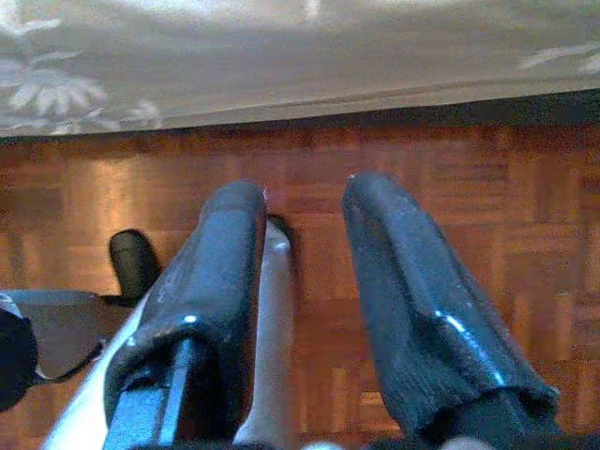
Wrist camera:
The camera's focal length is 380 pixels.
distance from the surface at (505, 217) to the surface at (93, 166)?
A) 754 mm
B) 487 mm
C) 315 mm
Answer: A
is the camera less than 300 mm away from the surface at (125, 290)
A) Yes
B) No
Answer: B
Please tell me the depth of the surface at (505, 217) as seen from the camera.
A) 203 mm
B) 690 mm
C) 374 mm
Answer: B
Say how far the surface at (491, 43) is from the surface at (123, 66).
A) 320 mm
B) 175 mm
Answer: A
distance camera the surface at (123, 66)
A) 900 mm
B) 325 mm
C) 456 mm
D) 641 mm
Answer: B
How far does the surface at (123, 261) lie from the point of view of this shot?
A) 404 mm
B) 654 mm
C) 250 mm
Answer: B
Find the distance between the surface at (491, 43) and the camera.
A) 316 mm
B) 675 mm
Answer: A
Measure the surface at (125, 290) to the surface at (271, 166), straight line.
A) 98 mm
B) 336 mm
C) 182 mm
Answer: B
